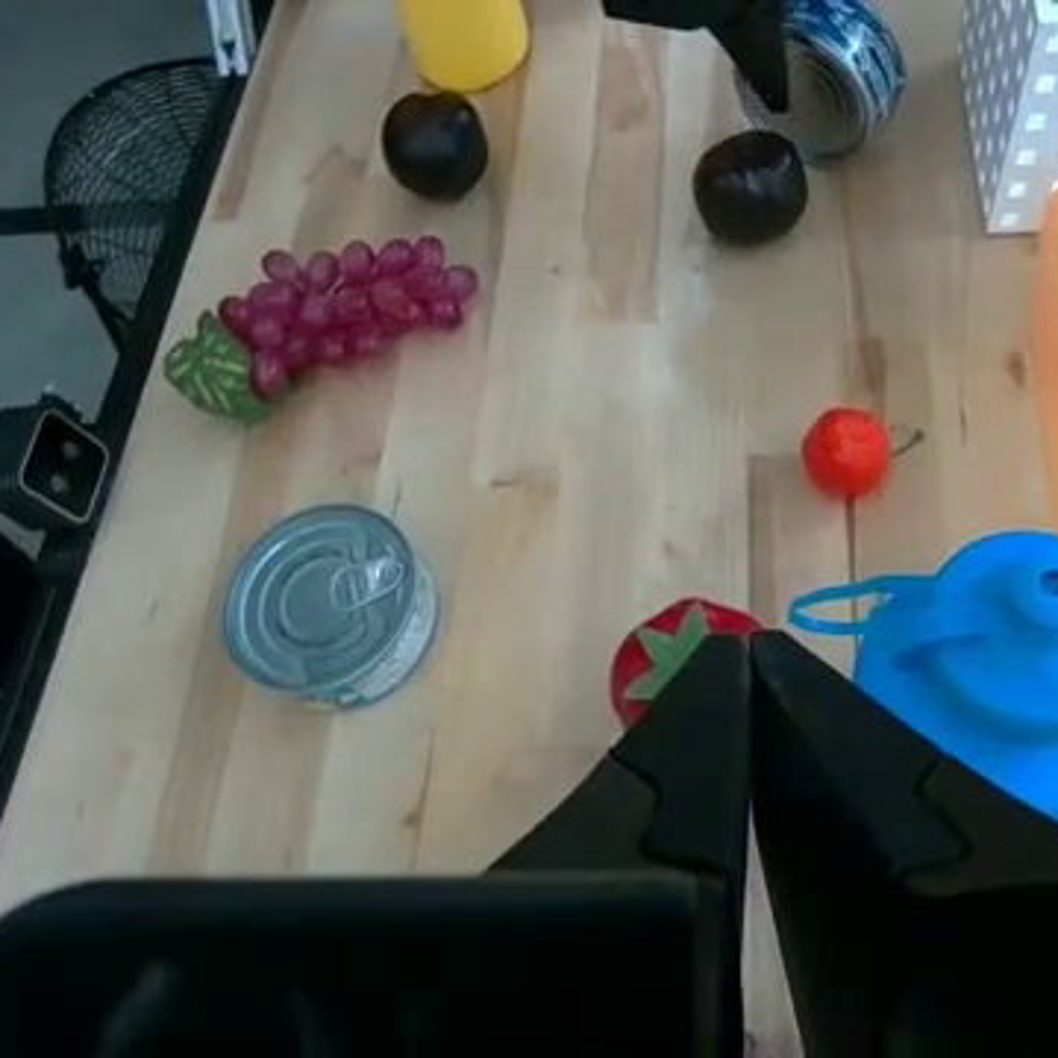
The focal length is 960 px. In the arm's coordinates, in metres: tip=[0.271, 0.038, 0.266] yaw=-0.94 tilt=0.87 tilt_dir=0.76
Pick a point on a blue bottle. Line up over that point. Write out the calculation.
Blue bottle: pixel (1000, 642)
Spot straight below the gripper: (821, 935)
Offset right in the image: about 0.045 m
Offset up in the image: about 0.040 m
Image right, in the arm's axes = (cos(yaw), sin(yaw)) = (cos(-0.94), sin(-0.94)) = (0.590, -0.808)
Image up, in the arm's axes = (-sin(yaw), cos(yaw)) = (0.808, 0.590)
Move = offset right * image right + offset up * image up = 0.045 * (0.590, -0.808) + 0.040 * (0.808, 0.590) = (0.059, -0.013) m
New position = tip + move = (0.271, 0.038) + (0.059, -0.013) = (0.330, 0.025) m
Distance to move = sqrt(0.059^2 + (-0.013)^2) = 0.060 m
Lined up before the move (within 0.02 m)? 0.060 >= 0.02, so no
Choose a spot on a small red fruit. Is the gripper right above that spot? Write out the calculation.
Small red fruit: pixel (659, 645)
Spot straight below the gripper: (821, 935)
Offset right in the image: about -0.049 m
Offset up in the image: about 0.091 m
Image right, in the arm's axes = (cos(yaw), sin(yaw)) = (cos(-0.94), sin(-0.94)) = (0.590, -0.808)
Image up, in the arm's axes = (-sin(yaw), cos(yaw)) = (0.808, 0.590)
Move = offset right * image right + offset up * image up = -0.049 * (0.590, -0.808) + 0.091 * (0.808, 0.590) = (0.045, 0.093) m
New position = tip + move = (0.271, 0.038) + (0.045, 0.093) = (0.316, 0.131) m
Distance to move = sqrt(0.045^2 + 0.093^2) = 0.103 m
Lined up (within 0.02 m)? 0.103 >= 0.02, so no
